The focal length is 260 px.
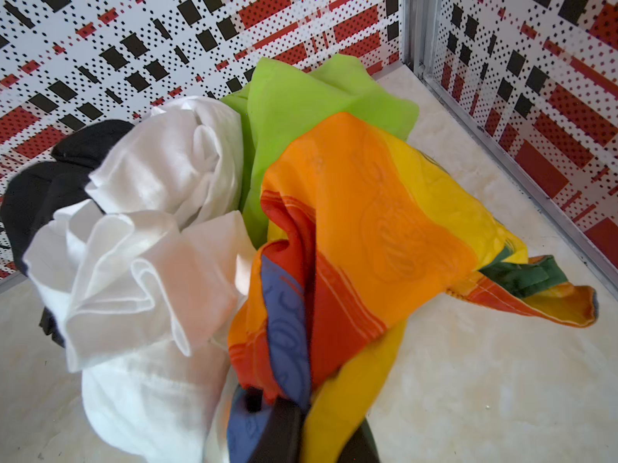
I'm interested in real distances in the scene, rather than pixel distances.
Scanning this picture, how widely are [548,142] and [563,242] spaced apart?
109 millimetres

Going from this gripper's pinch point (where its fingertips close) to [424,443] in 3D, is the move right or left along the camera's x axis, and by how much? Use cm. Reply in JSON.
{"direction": "right", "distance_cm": 10.2}

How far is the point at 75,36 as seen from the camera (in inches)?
11.72

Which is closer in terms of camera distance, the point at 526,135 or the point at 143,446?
the point at 143,446

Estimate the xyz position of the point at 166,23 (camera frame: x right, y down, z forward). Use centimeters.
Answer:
(-17.3, -23.6, 31.4)

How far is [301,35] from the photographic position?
0.368 meters

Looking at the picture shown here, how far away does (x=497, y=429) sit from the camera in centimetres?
22.1

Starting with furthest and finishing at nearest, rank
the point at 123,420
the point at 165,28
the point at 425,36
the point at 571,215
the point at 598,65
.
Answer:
the point at 425,36, the point at 165,28, the point at 571,215, the point at 598,65, the point at 123,420

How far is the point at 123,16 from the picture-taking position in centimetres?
29.6

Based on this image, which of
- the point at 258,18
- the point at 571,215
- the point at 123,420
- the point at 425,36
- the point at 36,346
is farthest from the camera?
the point at 36,346

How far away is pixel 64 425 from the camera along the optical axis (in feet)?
1.155

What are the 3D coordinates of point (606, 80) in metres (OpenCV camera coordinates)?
(0.248, -0.118, 0.205)

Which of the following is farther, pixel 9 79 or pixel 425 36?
pixel 425 36

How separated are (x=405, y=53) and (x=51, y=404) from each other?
0.721 metres

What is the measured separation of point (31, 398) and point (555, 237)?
2.274 feet

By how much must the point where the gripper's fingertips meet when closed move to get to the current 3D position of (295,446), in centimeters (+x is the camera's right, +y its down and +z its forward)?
(-0.5, -0.5, -3.9)

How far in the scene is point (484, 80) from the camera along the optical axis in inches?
13.01

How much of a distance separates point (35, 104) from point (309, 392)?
1.579 ft

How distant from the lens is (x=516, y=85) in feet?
0.946

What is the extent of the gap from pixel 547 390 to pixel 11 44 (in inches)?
24.42

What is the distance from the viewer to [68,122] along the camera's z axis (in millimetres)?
368

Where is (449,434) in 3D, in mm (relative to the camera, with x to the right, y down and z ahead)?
(125, 169, 229)

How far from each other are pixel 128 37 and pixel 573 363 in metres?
0.563

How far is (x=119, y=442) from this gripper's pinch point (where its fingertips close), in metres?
0.122

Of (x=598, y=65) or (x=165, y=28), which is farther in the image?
(x=165, y=28)

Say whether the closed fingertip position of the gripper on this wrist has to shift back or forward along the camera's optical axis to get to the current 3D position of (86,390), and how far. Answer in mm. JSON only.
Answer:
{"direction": "forward", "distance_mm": 45}

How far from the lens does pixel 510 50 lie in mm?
277
